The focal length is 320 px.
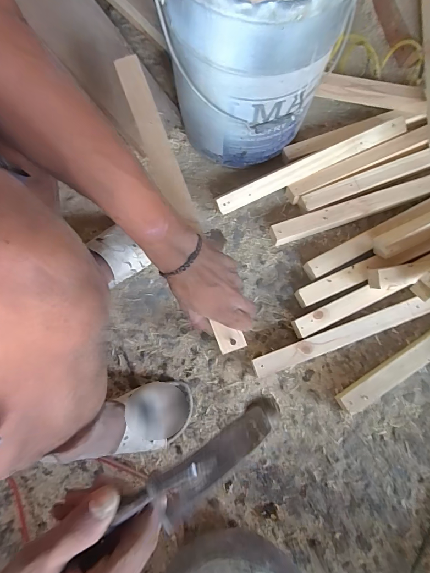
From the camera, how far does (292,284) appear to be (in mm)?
651

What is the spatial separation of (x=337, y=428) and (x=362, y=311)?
8.74 inches

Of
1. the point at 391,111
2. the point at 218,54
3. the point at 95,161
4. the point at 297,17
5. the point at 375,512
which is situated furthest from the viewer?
the point at 391,111

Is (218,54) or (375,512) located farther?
(375,512)

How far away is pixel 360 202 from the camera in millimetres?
652

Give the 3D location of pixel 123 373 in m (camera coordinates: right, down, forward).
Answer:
(-0.171, 0.163, 0.614)

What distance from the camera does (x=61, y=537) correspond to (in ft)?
0.692

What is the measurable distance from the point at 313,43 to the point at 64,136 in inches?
14.77

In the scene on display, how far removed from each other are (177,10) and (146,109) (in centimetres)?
13.2

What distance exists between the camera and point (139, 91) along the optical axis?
453 millimetres

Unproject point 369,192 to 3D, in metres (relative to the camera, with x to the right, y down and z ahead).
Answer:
(0.327, -0.198, 0.659)

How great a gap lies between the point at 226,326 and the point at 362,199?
449 mm

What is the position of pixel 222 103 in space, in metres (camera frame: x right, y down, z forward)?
(0.013, -0.305, 0.526)

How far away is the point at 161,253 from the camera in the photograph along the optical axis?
335 mm

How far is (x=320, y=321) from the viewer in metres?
0.595

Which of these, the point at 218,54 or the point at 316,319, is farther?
the point at 316,319

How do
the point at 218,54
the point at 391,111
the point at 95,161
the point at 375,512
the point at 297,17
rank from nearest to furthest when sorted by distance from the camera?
1. the point at 95,161
2. the point at 297,17
3. the point at 218,54
4. the point at 375,512
5. the point at 391,111

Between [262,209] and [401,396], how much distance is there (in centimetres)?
45.8

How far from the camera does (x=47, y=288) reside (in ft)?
0.422

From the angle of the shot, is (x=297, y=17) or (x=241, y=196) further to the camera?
(x=241, y=196)

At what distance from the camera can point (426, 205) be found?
64.9 cm

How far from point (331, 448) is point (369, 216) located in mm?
470

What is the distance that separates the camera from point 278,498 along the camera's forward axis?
56.3 cm
